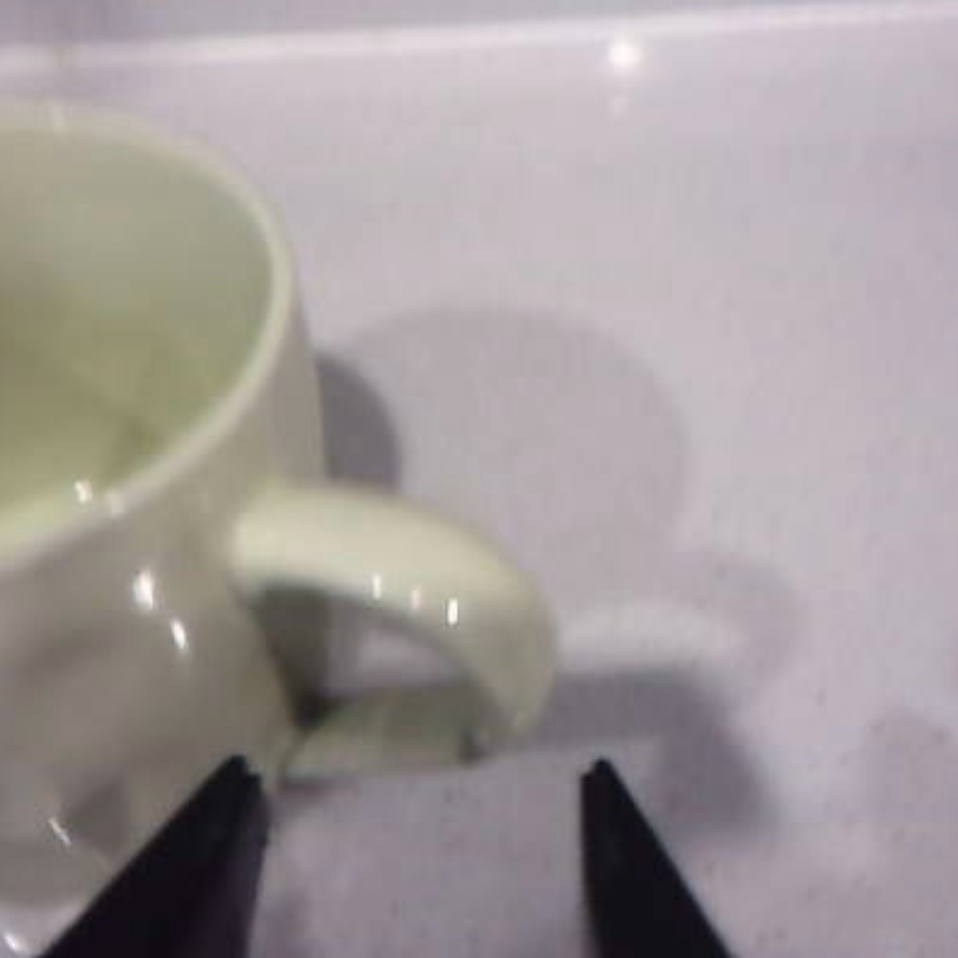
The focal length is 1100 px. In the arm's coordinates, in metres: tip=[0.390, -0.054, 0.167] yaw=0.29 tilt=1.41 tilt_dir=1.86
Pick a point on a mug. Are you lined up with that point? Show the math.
Mug: at (13, 499)
Going straight down, the gripper lands: below the image
Error right in the image ≈ -0.088 m
Error up in the image ≈ 0.092 m
Image right, in the arm's axes = (cos(yaw), sin(yaw)) = (cos(0.29), sin(0.29)) = (0.958, 0.286)
Image up, in the arm's axes = (-sin(yaw), cos(yaw)) = (-0.286, 0.958)
Move = error right × image right + error up × image up = -0.088 × (0.958, 0.286) + 0.092 × (-0.286, 0.958) = (-0.111, 0.063) m
New position = tip + move = (0.390, -0.054) + (-0.111, 0.063) = (0.279, 0.009) m
Length of the move = √((-0.111)² + 0.063²) = 0.128 m
Lined up (within 0.02 m)? 0.128 ≥ 0.02, so no
